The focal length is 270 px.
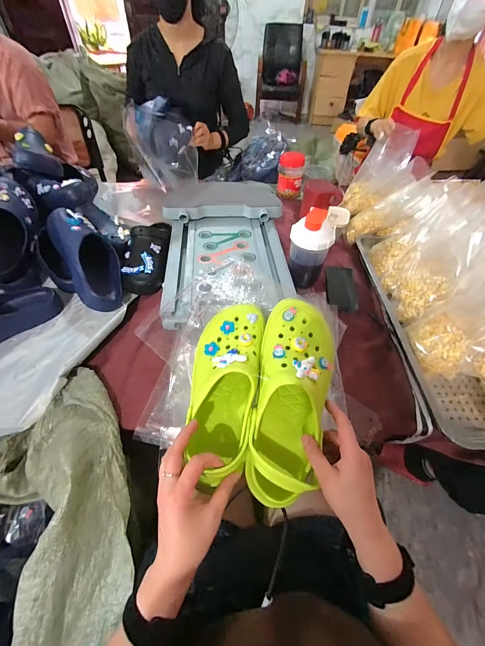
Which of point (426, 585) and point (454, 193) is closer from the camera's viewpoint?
point (454, 193)

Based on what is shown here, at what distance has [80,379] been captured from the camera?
0.520 metres

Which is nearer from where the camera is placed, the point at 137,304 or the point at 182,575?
the point at 182,575

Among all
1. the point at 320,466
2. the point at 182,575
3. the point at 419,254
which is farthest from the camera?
the point at 419,254

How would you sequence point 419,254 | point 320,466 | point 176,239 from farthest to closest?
1. point 176,239
2. point 419,254
3. point 320,466

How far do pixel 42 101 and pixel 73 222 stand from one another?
0.908 meters

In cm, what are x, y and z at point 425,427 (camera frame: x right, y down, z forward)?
(33.0, 18.9, 49.3)

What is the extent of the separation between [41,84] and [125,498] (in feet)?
5.090

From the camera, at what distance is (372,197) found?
0.914 metres

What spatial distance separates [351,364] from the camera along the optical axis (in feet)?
1.842

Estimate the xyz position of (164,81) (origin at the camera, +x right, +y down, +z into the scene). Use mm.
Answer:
(-315, -983, 1107)

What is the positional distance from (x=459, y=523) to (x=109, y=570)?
122.7cm

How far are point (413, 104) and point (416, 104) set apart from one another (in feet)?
0.036

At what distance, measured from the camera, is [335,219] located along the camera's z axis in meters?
0.869

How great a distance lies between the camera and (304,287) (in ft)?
2.323

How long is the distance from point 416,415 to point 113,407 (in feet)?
1.820

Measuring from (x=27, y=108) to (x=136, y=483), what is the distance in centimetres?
146.8

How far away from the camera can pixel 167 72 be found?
1.089 m

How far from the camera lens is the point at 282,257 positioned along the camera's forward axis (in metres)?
0.710

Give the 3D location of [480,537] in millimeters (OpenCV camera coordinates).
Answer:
(871, 787, 997)

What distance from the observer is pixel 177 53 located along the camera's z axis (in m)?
1.024

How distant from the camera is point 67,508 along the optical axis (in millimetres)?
416

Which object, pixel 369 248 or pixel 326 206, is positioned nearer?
pixel 326 206
